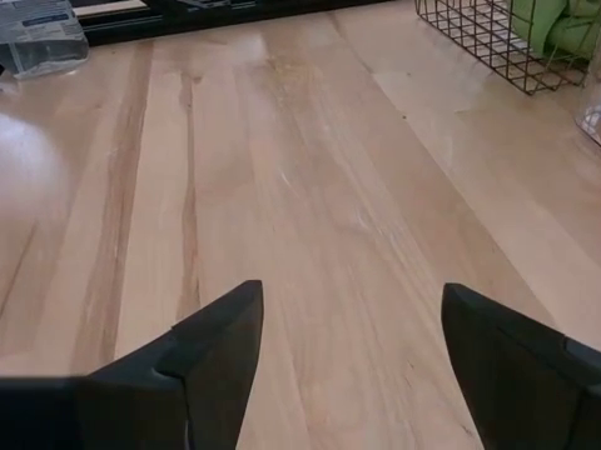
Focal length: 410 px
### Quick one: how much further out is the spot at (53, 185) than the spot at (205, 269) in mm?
78

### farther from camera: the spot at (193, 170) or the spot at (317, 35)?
spot at (317, 35)

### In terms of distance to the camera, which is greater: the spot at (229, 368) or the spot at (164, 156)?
spot at (164, 156)

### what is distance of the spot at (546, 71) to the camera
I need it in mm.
397

